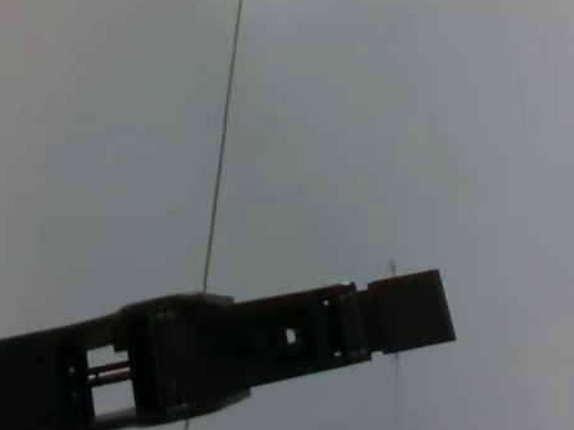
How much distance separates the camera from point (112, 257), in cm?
62.1 cm.
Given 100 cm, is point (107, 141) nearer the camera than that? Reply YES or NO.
YES.
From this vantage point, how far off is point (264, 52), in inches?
24.4 in.
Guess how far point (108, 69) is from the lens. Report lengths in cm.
69.2 cm.
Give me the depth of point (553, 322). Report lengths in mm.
459 mm.
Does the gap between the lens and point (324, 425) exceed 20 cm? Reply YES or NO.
YES.
